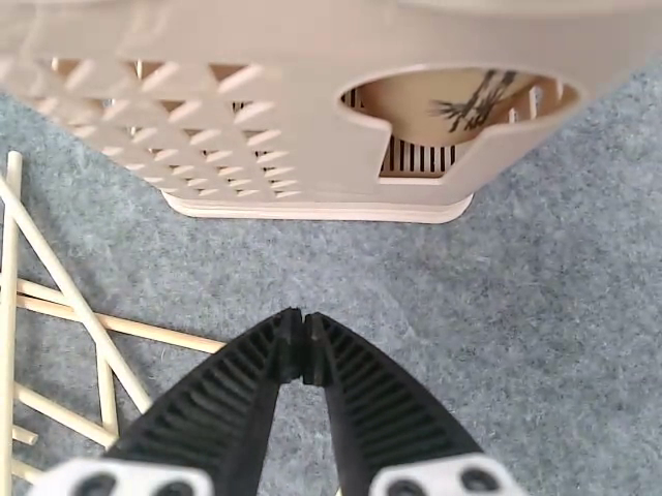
point column 392, row 375 z-depth: 0.101 m.
depth of the beige perforated basket located at column 260, row 155: 0.138 m.
sensor-to-printed cup located at column 465, row 98 distance: 0.107 m.
point column 221, row 187 depth estimate: 0.176 m.
depth to point column 619, row 22: 0.068 m.
point column 269, row 346 depth: 0.114 m.
point column 417, row 159 vs point column 14, row 62 farther: Point column 417, row 159.
point column 110, row 140 z distance from camera: 0.130 m.
